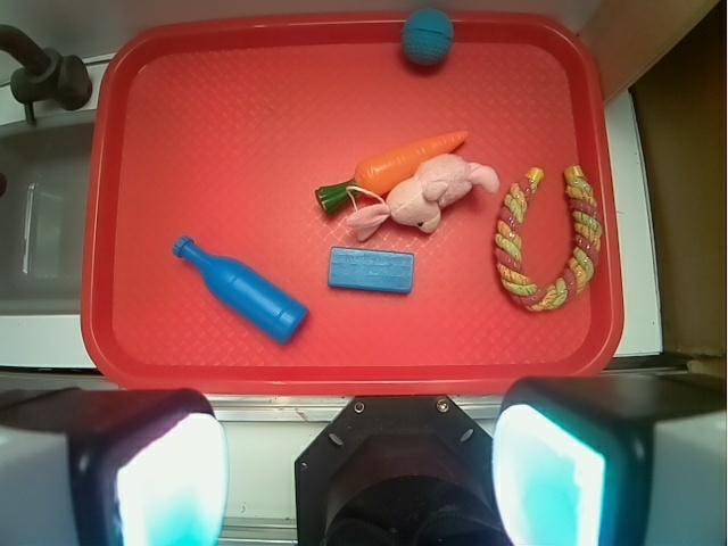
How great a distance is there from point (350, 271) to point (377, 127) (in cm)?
13.2

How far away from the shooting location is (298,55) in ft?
1.112

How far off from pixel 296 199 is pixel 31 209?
0.264m

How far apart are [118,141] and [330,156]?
0.196m

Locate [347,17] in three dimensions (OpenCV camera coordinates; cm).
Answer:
(0.2, -23.3, 32.3)

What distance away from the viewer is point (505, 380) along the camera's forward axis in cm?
29.3

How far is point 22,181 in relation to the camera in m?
0.344

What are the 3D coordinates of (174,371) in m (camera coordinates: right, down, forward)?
(-0.144, 0.078, 0.311)

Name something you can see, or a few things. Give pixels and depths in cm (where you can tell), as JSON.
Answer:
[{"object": "red tray", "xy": [228, 137], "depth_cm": 33.2}, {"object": "blue bottle", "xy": [246, 295], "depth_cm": 29.7}, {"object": "orange carrot", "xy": [404, 166], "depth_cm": 30.4}, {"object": "rope toy", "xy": [509, 243]}, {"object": "pink plush bunny", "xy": [427, 193], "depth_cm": 29.1}, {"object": "small blue block", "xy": [372, 269], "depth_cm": 30.8}]

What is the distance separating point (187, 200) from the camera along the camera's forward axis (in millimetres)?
328

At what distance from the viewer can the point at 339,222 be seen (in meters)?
0.324

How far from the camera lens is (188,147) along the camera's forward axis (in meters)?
0.332

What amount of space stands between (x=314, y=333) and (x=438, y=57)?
0.262 m

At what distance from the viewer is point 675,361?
1.011 feet

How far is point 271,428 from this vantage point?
319 mm
